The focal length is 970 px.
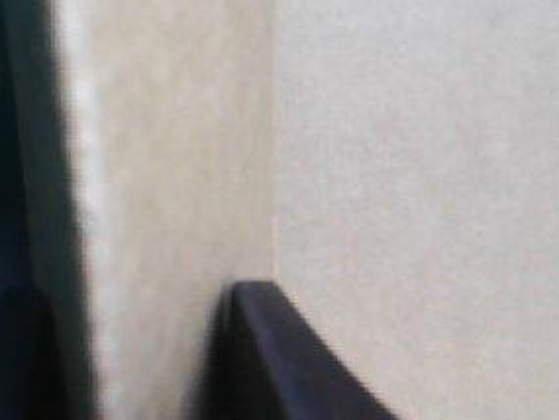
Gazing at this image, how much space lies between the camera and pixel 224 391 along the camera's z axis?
121mm

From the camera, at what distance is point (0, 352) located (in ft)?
0.317

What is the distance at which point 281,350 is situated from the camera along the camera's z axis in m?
0.100

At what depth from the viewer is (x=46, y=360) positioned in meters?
0.100

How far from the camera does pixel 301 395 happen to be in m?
0.092

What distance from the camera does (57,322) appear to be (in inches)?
4.02
